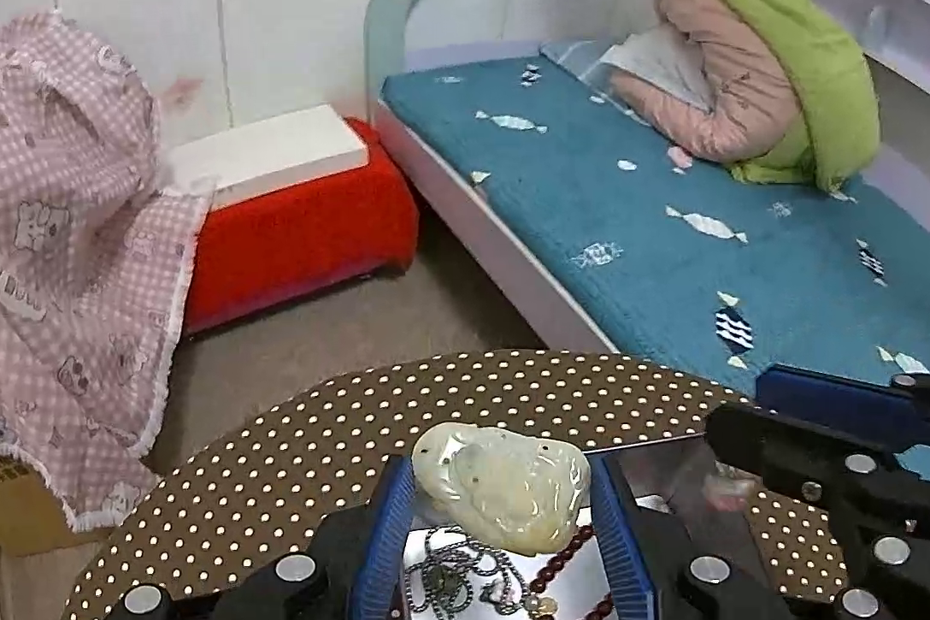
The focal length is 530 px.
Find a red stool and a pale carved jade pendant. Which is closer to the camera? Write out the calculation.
Red stool: at (303, 232), depth ≈ 109.9 cm
Pale carved jade pendant: at (501, 484), depth ≈ 11.8 cm
Comparison: 11.8 < 109.9
Closer: pale carved jade pendant
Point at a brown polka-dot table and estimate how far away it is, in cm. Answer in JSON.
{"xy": [297, 470], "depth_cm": 26.0}
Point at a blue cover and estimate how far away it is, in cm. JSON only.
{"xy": [672, 197], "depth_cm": 102.3}
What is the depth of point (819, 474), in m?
0.102
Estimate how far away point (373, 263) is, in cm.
128.4
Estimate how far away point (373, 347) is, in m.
1.224
